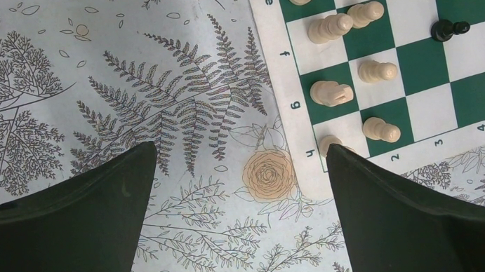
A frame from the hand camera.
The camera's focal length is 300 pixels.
Measured sideways from the fingers, the position of the black pawn at column 445, row 28 is 14cm to the right.
Ignoring sideways offset, the chessboard at column 459, row 101 is ahead of the fingertips along the gripper's pointing direction by 7cm.
For the fingers to line up with the chessboard at column 459, row 101, the hand should shift 16cm to the right.
